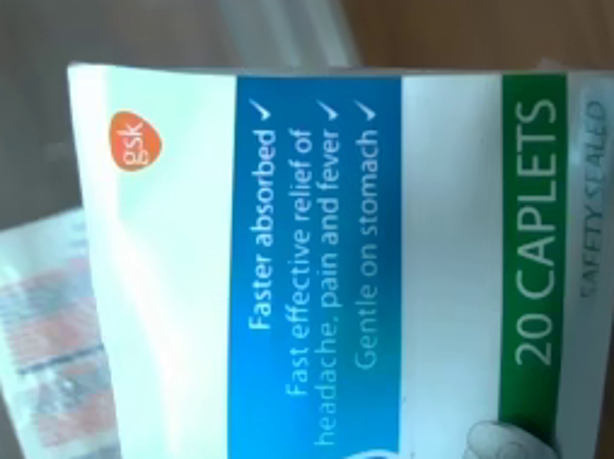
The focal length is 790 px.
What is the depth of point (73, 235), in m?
0.254
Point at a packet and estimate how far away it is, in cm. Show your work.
Pixel: (358, 223)
Edge pixels: (115, 382), (603, 389)
Size in the image = √((603 - 115)² + (389 - 382)²) = 488 px
Actual size ≈ 4.5 cm
Depth = focal length × actual size / size in the image = 790 × 4.5 / 488 = 7.3 cm
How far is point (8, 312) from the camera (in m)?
0.247
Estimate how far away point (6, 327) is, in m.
0.247
